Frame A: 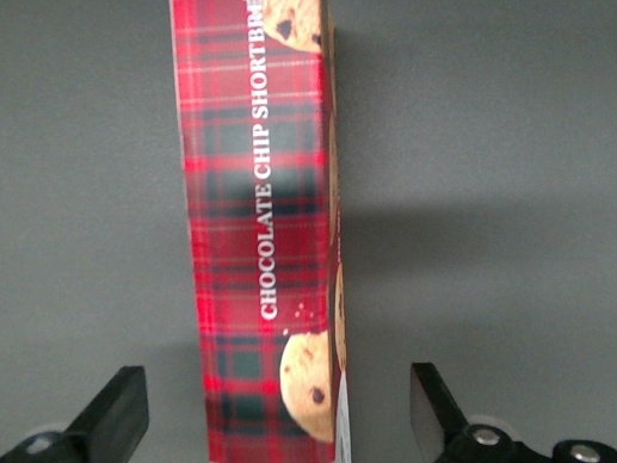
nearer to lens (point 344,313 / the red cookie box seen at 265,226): red cookie box seen at 265,226
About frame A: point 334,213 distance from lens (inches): 6.4
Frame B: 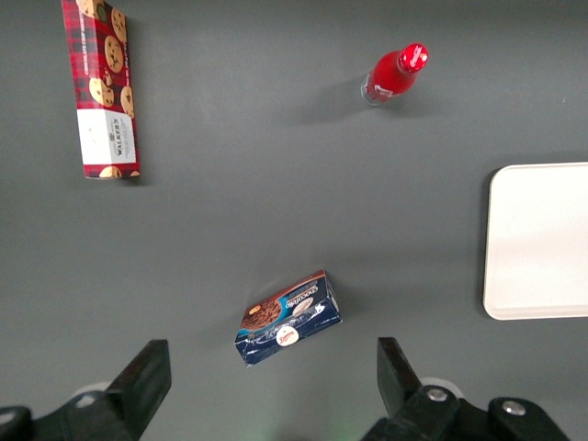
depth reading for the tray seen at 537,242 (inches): 23.6
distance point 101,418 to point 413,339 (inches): 24.2
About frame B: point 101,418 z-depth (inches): 3.7
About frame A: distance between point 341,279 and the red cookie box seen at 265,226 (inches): 3.3
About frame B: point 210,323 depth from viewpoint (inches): 24.5
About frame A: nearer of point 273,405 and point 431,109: point 273,405
